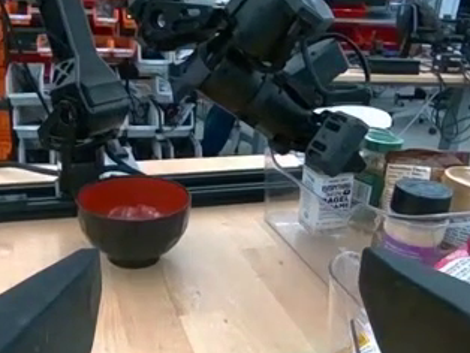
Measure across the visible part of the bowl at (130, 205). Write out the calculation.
True size: about 10.1 cm
Opposite edges: (80, 222), (186, 222)
Size in pixels = 186 - 80 = 106 px
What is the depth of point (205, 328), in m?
0.401
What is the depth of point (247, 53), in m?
0.424
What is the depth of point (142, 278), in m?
0.467
